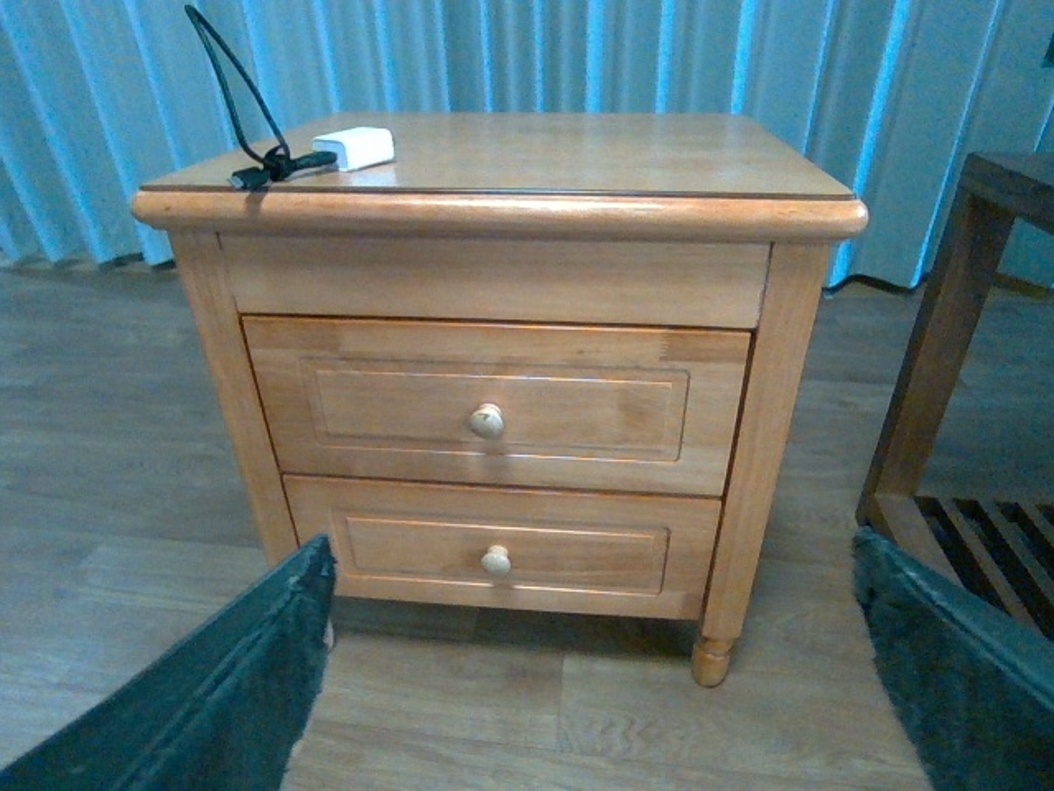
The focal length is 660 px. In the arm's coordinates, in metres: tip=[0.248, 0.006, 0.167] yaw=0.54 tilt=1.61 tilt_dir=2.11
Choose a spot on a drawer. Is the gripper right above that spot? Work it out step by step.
Drawer: pixel (605, 407)
Spot straight below the gripper: below the image
Gap right in the image ~ 0.044 m
Gap up in the image ~ 0.357 m
Image right, in the arm's axes = (cos(yaw), sin(yaw)) = (cos(0.54), sin(0.54)) = (0.858, 0.514)
Image up, in the arm's axes = (-sin(yaw), cos(yaw)) = (-0.514, 0.858)
Move = gap right * image right + gap up * image up = 0.044 * (0.858, 0.514) + 0.357 * (-0.514, 0.858) = (-0.146, 0.329) m
Target = tip + move = (0.248, 0.006) + (-0.146, 0.329) = (0.102, 0.335) m
Length of the move = sqrt((-0.146)**2 + 0.329**2) = 0.360 m
Lined up (within 0.02 m)? 0.360 >= 0.02, so no
